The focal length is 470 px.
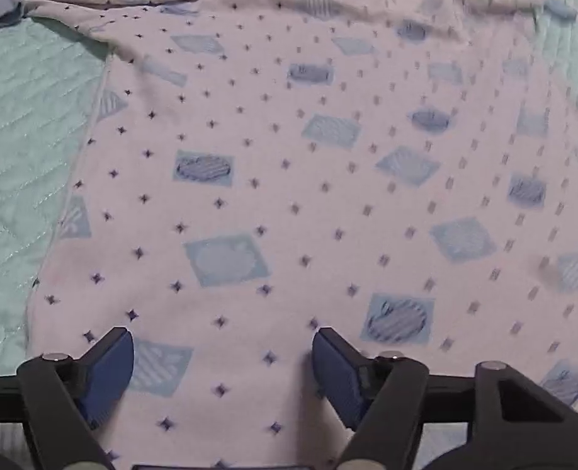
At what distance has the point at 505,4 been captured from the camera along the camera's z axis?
0.400m

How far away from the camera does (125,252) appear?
0.593 ft

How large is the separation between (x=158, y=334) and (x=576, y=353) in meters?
0.184

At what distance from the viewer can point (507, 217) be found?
231 mm

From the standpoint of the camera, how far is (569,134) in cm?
29.5

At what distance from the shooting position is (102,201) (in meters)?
0.195

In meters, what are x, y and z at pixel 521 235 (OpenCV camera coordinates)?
(0.122, 0.001, 0.224)

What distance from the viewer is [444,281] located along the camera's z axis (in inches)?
7.85

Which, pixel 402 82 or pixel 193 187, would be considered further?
pixel 402 82

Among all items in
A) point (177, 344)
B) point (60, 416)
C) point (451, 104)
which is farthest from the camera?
point (451, 104)

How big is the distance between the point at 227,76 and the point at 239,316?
160mm

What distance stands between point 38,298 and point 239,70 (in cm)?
18.5

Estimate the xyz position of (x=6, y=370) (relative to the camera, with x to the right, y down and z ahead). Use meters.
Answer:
(-0.099, 0.050, 0.141)

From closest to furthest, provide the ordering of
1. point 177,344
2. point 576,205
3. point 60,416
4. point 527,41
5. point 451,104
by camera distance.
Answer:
point 60,416 < point 177,344 < point 576,205 < point 451,104 < point 527,41

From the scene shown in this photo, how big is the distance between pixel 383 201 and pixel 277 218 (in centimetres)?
5.5

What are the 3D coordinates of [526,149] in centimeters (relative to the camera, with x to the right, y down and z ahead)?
(15.5, -5.3, 27.2)

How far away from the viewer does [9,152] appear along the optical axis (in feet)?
0.671

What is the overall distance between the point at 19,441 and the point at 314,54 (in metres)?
0.280

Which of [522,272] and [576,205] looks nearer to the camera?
[522,272]

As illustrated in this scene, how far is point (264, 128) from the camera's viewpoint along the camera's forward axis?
24.4cm

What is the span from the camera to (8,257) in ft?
0.555

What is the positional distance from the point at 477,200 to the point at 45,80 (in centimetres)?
25.7
